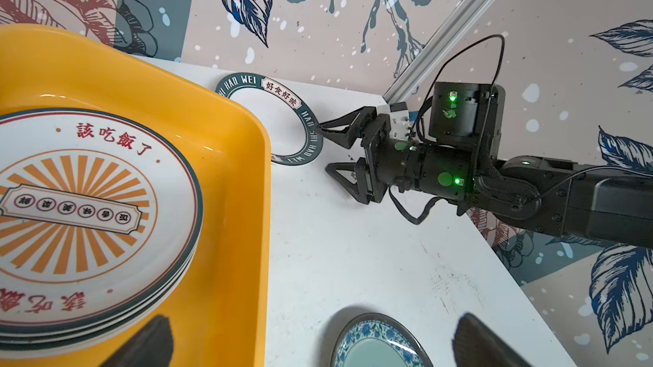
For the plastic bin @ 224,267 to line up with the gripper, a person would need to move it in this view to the right.
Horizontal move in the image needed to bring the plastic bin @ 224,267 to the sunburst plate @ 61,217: left.
